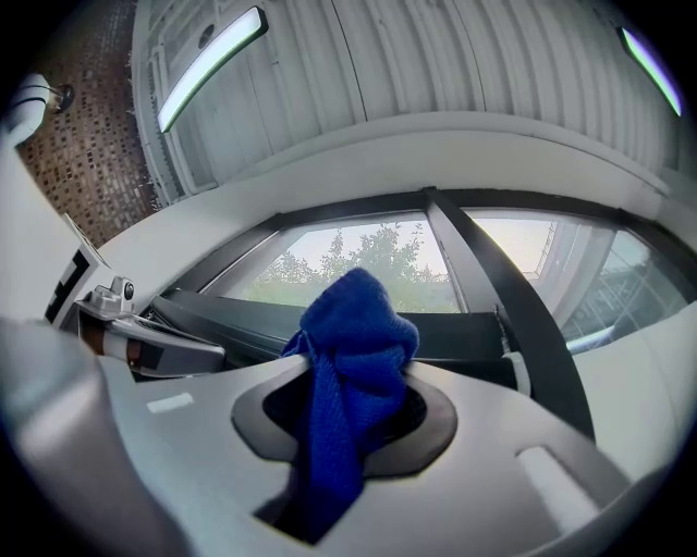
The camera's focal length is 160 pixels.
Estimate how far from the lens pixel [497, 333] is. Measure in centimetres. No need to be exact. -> The depth is 13 cm.
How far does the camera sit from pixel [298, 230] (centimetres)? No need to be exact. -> It's about 100 cm away.
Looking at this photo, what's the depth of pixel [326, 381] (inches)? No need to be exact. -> 3 in from the camera.
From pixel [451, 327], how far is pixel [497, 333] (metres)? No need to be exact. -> approx 0.05 m
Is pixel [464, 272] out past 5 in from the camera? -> yes
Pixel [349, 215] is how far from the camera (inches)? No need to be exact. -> About 35 in from the camera.
